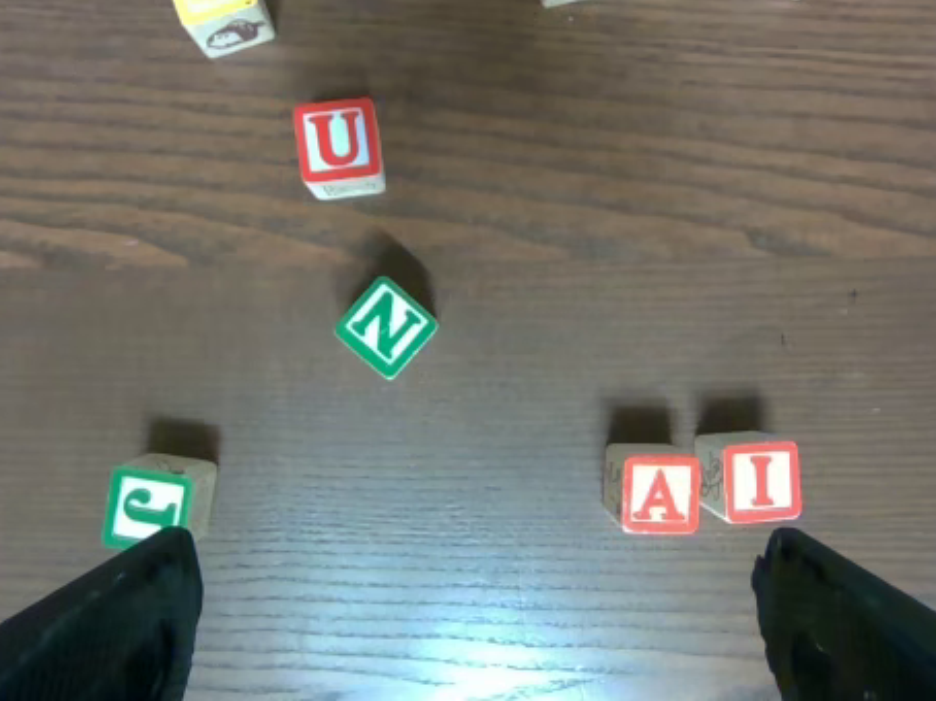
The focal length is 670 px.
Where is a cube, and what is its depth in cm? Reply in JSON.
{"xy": [749, 460], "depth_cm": 26.0}
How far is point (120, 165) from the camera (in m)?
0.277
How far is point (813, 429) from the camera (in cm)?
29.2
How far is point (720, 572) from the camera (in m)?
0.289
